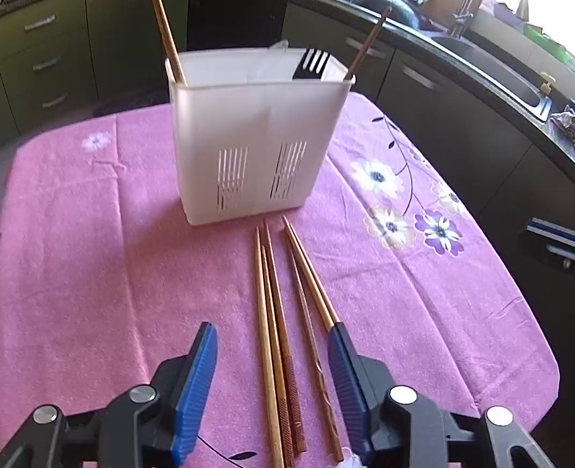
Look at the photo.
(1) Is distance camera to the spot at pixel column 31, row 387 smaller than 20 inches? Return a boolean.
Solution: True
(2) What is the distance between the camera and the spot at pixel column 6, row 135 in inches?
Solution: 45.8
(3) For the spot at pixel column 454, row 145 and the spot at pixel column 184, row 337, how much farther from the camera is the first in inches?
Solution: 18.9
